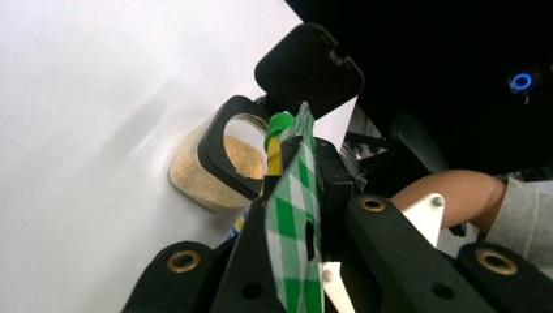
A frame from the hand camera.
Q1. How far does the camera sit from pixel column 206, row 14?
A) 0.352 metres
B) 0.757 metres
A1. A

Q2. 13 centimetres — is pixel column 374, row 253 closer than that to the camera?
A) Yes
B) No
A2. A

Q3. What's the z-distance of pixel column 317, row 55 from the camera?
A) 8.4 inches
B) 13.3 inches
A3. A

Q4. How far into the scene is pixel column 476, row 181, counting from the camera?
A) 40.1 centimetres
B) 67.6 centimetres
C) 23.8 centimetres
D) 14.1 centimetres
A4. A

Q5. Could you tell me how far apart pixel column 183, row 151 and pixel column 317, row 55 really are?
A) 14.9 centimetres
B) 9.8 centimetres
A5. A

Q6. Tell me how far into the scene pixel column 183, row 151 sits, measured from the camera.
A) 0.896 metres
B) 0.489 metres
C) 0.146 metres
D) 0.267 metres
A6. D

